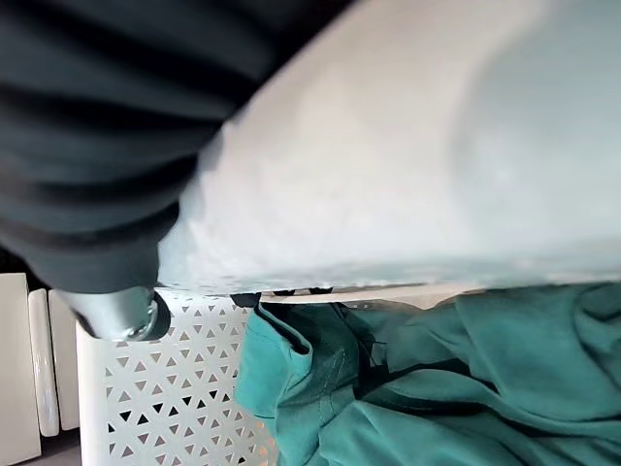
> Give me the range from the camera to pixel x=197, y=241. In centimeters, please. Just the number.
6.8
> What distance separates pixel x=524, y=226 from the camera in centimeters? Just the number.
4.3
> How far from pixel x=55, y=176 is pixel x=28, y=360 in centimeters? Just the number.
36.3
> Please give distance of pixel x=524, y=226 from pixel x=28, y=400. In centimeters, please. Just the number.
41.5
